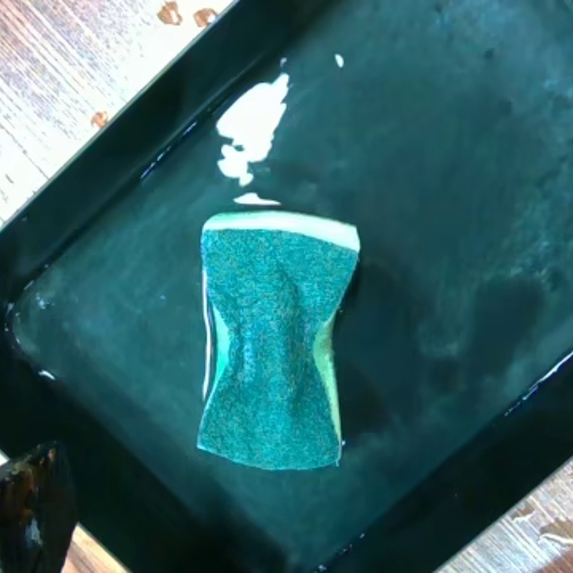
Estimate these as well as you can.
how far in front of the tool tip is the wet black tray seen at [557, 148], along the approach
A: 137 mm
B: 66 mm
A: 137 mm
Need the vertical delta between the gripper's pointing axis and the green sponge in end-effector coordinates.
up by 8 mm
The wet black tray on the left side of the tool?
A: Yes
B: No
B: No
